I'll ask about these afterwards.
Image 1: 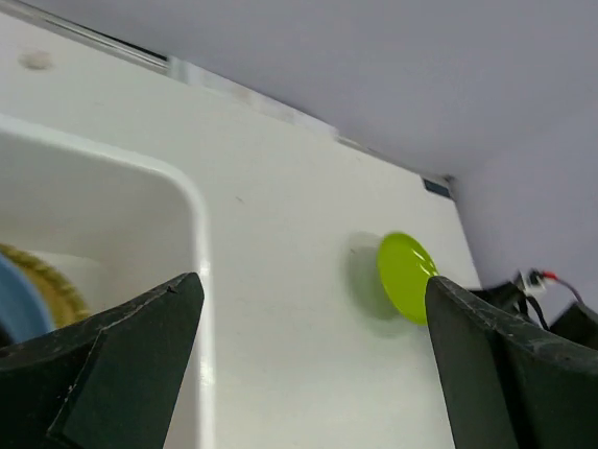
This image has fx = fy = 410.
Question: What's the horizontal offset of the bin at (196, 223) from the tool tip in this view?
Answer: 8.9 cm to the left

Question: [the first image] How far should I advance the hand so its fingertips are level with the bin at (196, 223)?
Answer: 11.3 cm

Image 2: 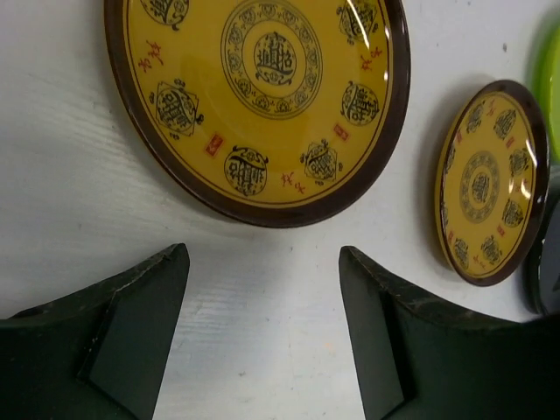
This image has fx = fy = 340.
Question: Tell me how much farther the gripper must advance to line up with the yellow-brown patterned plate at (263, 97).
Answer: 6.1 cm

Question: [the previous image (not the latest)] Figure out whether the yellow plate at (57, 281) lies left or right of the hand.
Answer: Left

